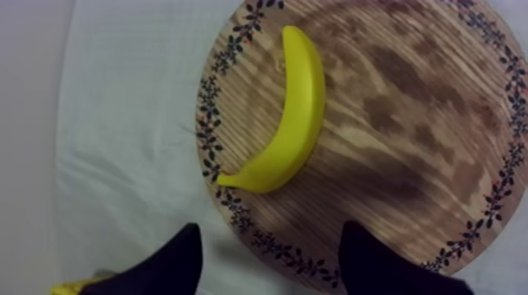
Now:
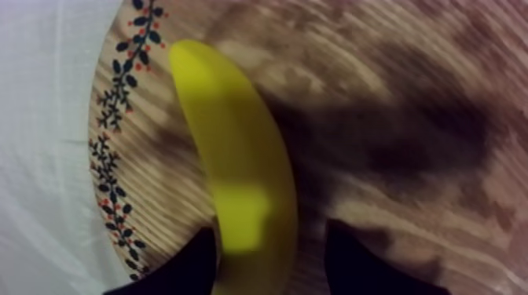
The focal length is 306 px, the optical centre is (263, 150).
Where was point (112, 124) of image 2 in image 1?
[221, 70]
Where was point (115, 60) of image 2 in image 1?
[230, 35]
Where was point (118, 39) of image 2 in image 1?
[234, 24]
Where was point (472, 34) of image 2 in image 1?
[425, 45]
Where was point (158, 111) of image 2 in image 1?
[252, 66]
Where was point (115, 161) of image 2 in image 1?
[217, 92]
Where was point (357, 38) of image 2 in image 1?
[362, 42]
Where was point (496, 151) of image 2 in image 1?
[437, 109]
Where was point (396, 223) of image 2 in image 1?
[377, 145]
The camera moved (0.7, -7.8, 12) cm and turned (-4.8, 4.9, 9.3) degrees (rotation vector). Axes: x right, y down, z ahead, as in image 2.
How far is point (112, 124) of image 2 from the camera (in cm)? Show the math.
Same point in image 1: (221, 70)
Lens distortion: too large to triangulate
Estimated depth ~ 16.0 cm
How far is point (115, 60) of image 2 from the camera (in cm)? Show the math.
Same point in image 1: (230, 35)
Lens distortion: too large to triangulate
Estimated depth ~ 15.0 cm
